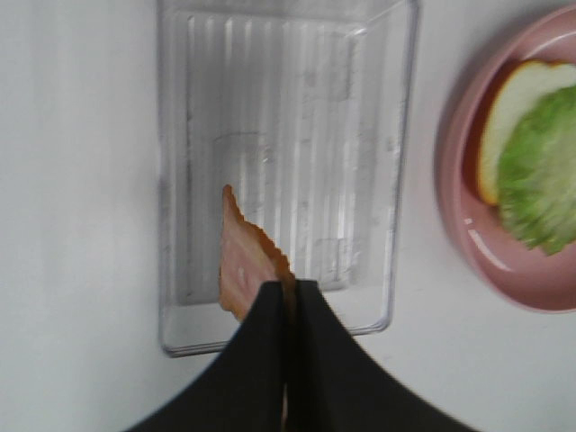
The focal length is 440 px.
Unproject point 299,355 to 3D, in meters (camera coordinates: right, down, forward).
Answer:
(0.003, 0.034, 0.096)

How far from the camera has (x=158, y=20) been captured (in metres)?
0.250

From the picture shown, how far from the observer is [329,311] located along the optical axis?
0.323ft

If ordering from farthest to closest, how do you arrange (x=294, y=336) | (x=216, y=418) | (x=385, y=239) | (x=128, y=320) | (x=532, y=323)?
1. (x=532, y=323)
2. (x=385, y=239)
3. (x=128, y=320)
4. (x=294, y=336)
5. (x=216, y=418)

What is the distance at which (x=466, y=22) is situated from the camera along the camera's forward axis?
29.7 centimetres

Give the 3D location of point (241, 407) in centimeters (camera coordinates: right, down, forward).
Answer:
(-0.7, 3.1, 6.5)

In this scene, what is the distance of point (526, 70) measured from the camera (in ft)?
0.942

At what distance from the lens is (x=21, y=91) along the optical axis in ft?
0.786

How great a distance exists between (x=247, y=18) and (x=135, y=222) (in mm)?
138

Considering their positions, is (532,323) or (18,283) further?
(532,323)

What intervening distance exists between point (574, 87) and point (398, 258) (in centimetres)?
16.2

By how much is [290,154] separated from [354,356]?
0.690 ft

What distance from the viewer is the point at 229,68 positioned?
0.868 feet

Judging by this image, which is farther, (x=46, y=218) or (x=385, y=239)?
(x=385, y=239)

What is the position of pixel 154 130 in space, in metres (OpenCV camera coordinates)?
(-0.077, -0.039, 0.260)

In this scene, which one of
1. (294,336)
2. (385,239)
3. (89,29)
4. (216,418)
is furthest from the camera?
(385,239)

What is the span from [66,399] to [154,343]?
0.198ft

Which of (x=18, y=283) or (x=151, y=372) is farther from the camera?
(x=151, y=372)

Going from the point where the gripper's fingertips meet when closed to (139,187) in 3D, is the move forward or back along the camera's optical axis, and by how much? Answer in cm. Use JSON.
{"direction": "forward", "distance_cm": 14.3}

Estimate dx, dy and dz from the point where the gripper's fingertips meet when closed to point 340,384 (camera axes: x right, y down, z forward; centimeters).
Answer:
(0.9, -0.2, -4.9)

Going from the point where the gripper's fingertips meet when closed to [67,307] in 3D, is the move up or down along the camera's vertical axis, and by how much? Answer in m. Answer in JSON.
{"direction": "down", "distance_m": 0.034}

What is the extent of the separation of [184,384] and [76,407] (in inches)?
2.54

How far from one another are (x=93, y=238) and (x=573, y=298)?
339 millimetres

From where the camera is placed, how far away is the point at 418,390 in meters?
0.340

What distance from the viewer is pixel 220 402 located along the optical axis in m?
0.066

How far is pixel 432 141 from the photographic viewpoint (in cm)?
30.7

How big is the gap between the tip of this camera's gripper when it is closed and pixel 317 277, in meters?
0.186
